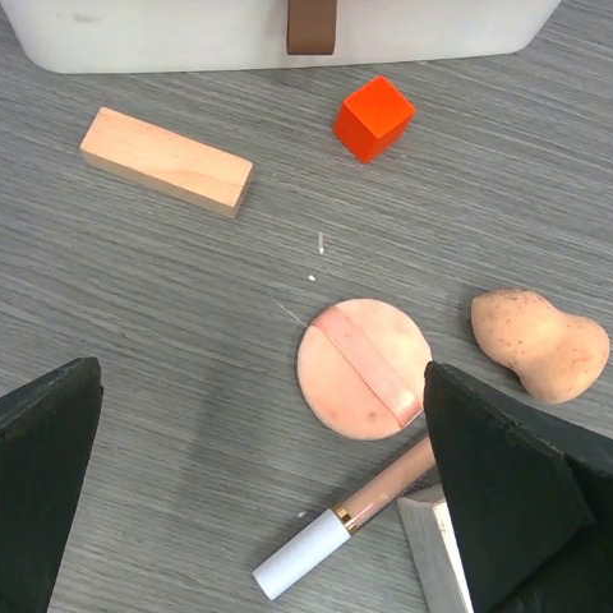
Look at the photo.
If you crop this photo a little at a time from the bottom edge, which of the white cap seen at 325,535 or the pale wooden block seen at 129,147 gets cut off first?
the white cap
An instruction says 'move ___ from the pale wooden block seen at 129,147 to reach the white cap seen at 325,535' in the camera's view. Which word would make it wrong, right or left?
left
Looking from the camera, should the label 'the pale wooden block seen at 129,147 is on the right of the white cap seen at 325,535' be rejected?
yes
